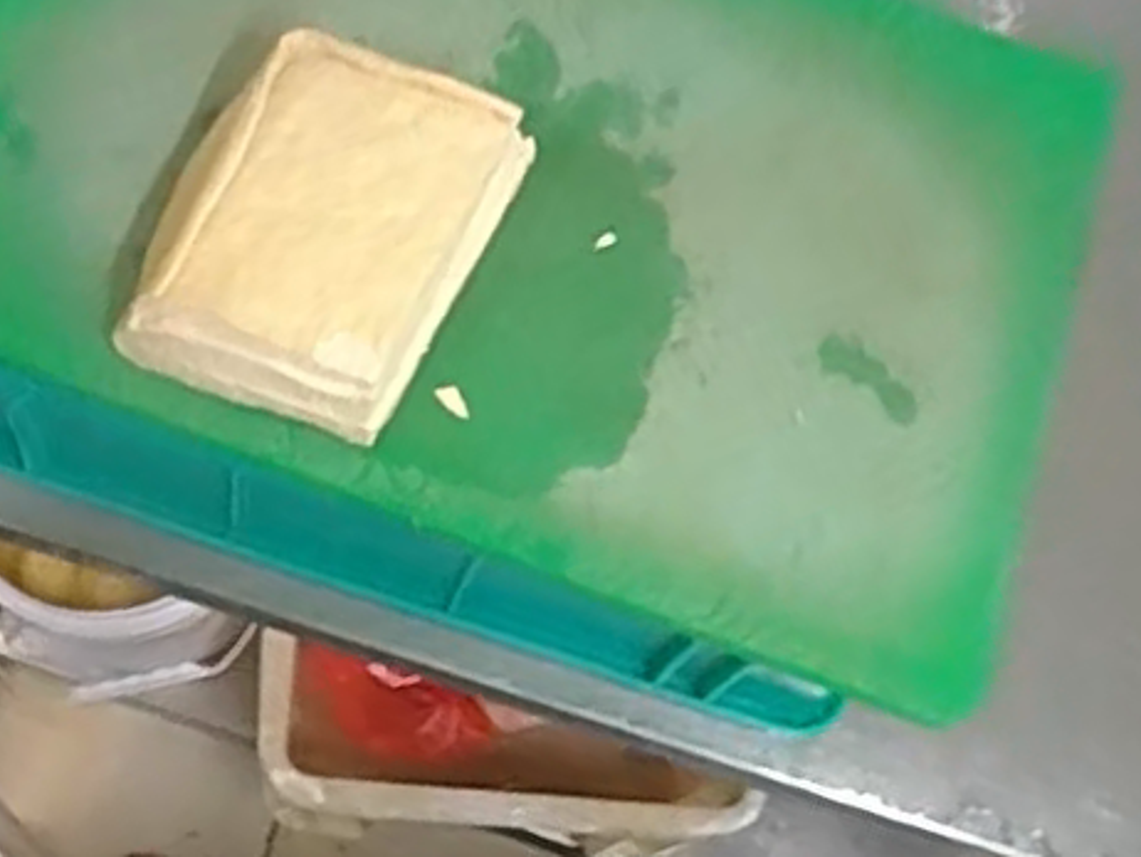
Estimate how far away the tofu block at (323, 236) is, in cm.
67.4
